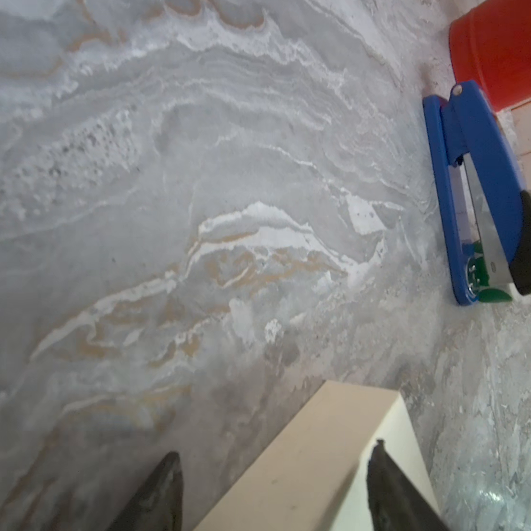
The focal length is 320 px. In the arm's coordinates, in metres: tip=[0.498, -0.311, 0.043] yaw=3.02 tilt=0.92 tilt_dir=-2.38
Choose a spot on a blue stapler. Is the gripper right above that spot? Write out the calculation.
Blue stapler: pixel (480, 195)
Going straight down, the gripper lands at: (233, 445)
Gap right in the image ≈ 0.189 m
Gap up in the image ≈ 0.131 m
Image right, in the arm's axes = (cos(yaw), sin(yaw)) = (cos(3.02), sin(3.02)) = (-0.993, 0.121)
Image up, in the arm's axes = (-sin(yaw), cos(yaw)) = (-0.121, -0.993)
Move = gap right × image right + gap up × image up = 0.189 × (-0.993, 0.121) + 0.131 × (-0.121, -0.993) = (-0.204, -0.107) m
Target = tip + move = (0.498, -0.311) + (-0.204, -0.107) = (0.294, -0.418) m
Distance to move = √((-0.204)² + (-0.107)²) = 0.230 m
Lined up (within 0.02 m)? 0.230 ≥ 0.02, so no
